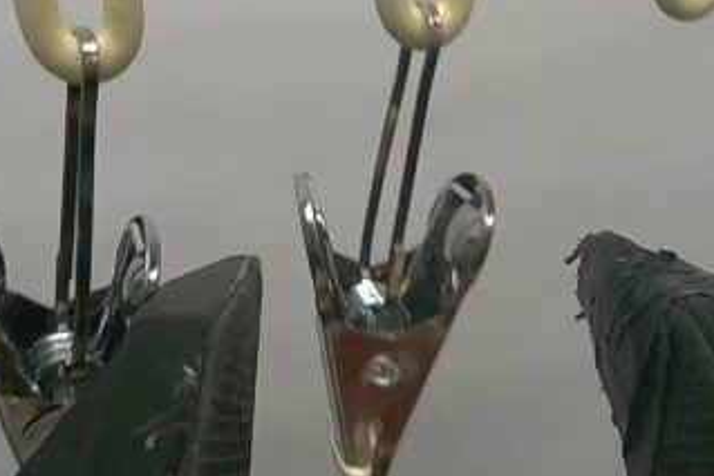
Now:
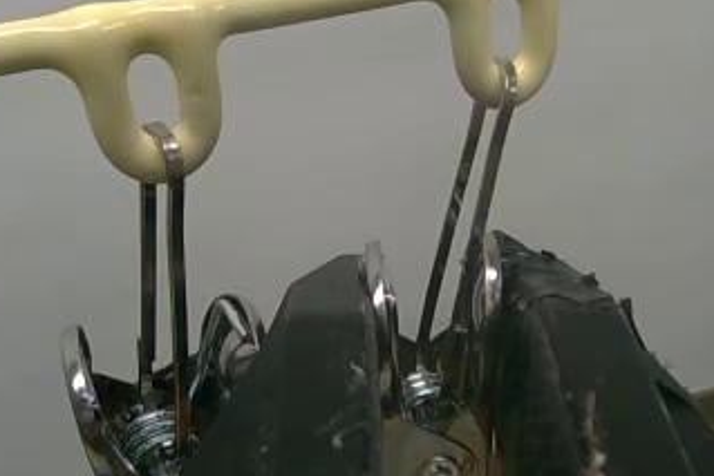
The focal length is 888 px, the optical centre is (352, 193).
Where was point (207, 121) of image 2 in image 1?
moved
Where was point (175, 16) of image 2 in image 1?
moved
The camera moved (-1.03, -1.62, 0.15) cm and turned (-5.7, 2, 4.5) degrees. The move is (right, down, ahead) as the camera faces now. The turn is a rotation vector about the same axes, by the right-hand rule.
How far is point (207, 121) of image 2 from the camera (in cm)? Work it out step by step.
Match in image 1: it moved, so can't triangulate
Depth ≈ 10.6 cm
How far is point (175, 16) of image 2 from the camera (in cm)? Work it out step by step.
Match in image 1: it moved, so can't triangulate
Depth ≈ 9.9 cm
